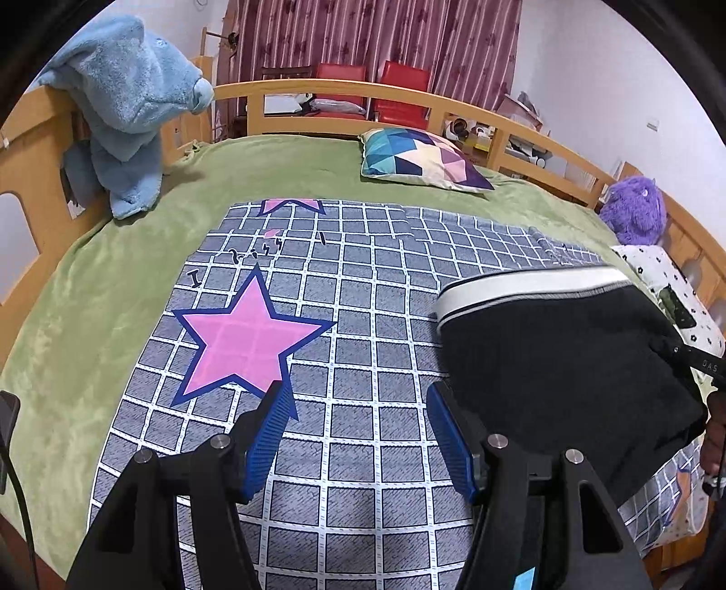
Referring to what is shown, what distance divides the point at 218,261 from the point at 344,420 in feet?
0.851

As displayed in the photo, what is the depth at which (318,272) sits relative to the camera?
1.138 ft

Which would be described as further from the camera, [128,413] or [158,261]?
[158,261]

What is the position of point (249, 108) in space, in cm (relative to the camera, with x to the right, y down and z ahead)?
(-38.9, -74.1, 74.0)

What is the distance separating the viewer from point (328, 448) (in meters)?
0.212

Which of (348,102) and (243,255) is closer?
(243,255)

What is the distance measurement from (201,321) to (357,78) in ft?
7.009

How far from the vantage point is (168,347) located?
0.829 ft

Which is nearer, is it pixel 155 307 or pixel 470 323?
pixel 470 323

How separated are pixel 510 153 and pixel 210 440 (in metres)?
2.290

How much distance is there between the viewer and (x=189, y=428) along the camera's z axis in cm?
20.0

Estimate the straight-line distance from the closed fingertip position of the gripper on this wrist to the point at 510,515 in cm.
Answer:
9.3

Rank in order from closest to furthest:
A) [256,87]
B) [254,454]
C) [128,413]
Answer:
1. [254,454]
2. [128,413]
3. [256,87]

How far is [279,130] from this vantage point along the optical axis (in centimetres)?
82.2

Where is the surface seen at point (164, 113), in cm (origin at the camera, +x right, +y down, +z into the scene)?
(-39.5, -41.2, 34.7)

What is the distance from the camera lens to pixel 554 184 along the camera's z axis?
0.951 m

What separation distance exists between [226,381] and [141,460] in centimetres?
19.6

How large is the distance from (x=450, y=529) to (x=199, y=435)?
0.225 meters

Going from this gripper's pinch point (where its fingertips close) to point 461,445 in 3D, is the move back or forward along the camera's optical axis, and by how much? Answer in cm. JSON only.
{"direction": "back", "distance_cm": 5.5}

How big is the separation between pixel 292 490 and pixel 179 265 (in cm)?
34.4

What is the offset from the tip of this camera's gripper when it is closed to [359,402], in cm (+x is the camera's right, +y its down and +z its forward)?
(0.1, 4.4, 11.6)

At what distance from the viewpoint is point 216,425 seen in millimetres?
209

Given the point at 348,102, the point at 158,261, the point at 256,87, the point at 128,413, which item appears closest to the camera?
the point at 128,413

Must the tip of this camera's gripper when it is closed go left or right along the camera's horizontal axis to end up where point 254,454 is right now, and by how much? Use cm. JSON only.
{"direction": "left", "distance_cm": 3.1}

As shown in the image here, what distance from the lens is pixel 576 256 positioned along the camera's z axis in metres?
0.553

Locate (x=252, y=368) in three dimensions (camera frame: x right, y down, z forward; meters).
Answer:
(-0.104, 0.051, 0.258)

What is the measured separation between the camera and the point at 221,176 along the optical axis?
599 millimetres
